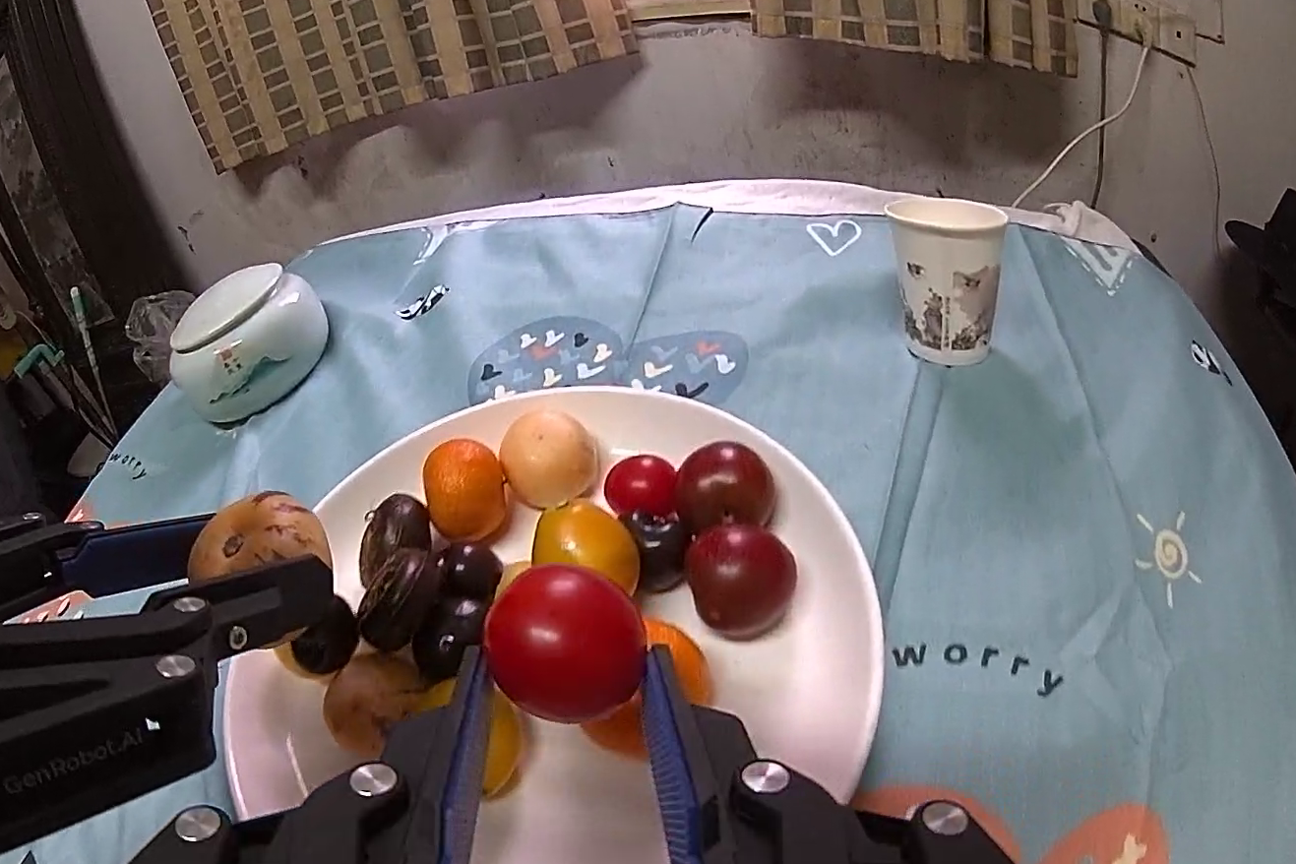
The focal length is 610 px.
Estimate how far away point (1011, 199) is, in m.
0.685
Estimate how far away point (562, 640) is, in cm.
10.8
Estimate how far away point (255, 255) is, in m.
1.216
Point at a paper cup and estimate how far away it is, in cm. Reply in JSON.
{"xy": [948, 244], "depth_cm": 23.3}
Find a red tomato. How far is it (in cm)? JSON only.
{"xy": [565, 635], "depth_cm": 10.9}
